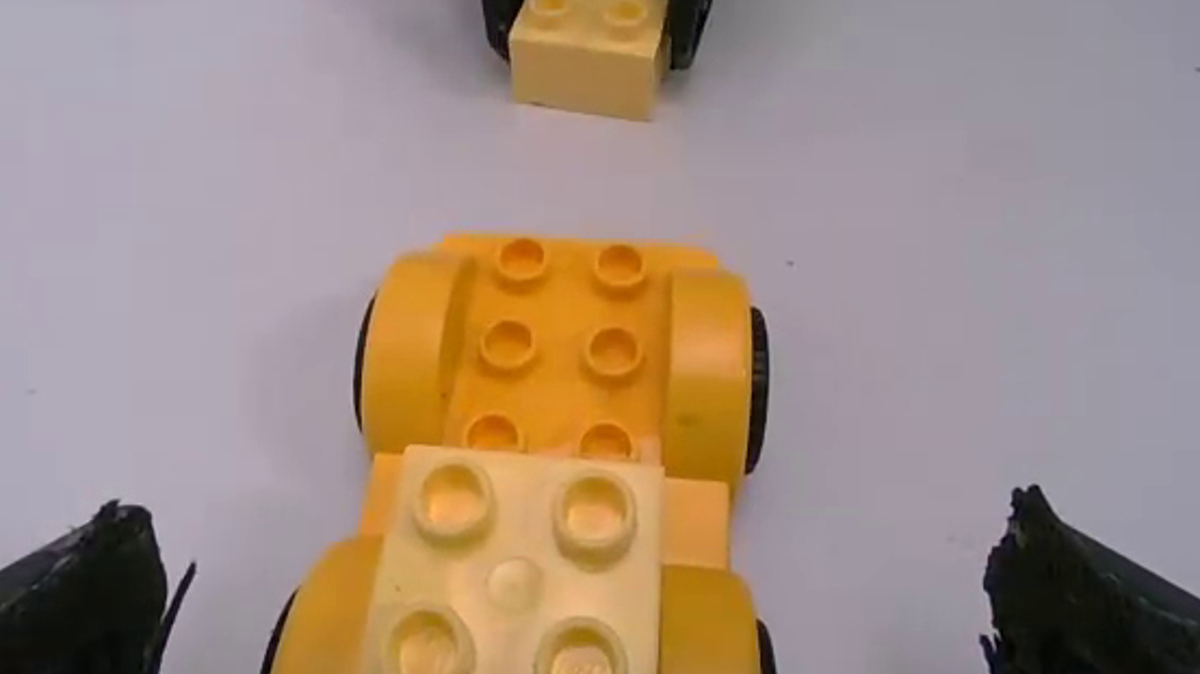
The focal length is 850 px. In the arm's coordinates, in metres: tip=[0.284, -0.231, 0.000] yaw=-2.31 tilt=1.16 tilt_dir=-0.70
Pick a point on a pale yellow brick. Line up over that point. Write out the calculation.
Pale yellow brick: at (510, 644)
Where the gripper would land: (571, 559)
Error right in the image ≈ -0.006 m
Error up in the image ≈ -0.008 m
Image right, in the arm's axes = (cos(yaw), sin(yaw)) = (cos(-2.31), sin(-2.31)) = (-0.674, -0.739)
Image up, in the arm's axes = (-sin(yaw), cos(yaw)) = (0.739, -0.674)
Move = error right × image right + error up × image up = -0.006 × (-0.674, -0.739) + (-0.008) × (0.739, -0.674) = (-0.002, 0.010) m
Target = tip + move = (0.284, -0.231) + (-0.002, 0.010) = (0.282, -0.221) m
Distance to move = √((-0.002)² + 0.010²) = 0.010 m
Lined up already (within 0.02 m)? 0.010 < 0.02, so yes
